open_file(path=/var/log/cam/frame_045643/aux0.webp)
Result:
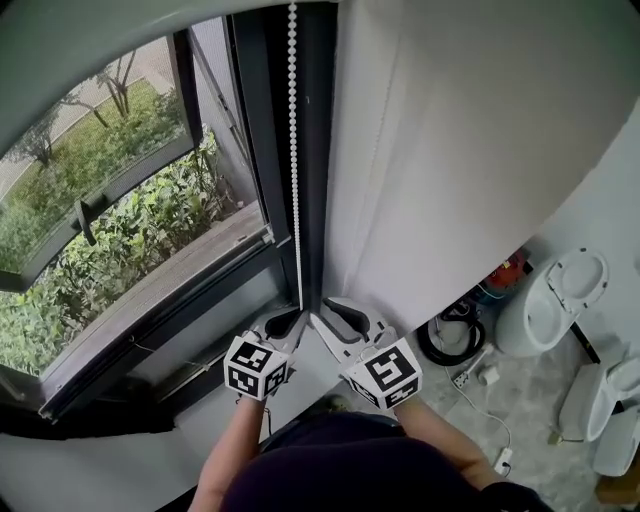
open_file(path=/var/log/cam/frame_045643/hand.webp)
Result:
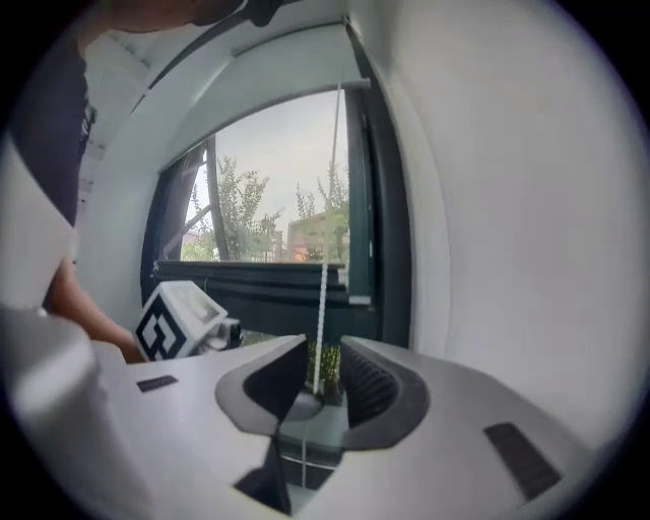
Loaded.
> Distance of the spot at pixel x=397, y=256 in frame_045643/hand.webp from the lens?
Approximately 0.183 m.
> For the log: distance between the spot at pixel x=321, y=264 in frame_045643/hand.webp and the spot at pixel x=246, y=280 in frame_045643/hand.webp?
Approximately 0.145 m.
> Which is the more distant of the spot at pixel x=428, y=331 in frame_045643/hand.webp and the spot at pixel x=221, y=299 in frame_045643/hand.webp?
The spot at pixel x=221, y=299 in frame_045643/hand.webp.
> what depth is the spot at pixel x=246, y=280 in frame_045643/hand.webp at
Approximately 0.265 m.
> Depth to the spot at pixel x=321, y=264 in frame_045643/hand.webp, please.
Approximately 0.248 m.
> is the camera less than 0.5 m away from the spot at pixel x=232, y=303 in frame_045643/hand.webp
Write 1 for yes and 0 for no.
1
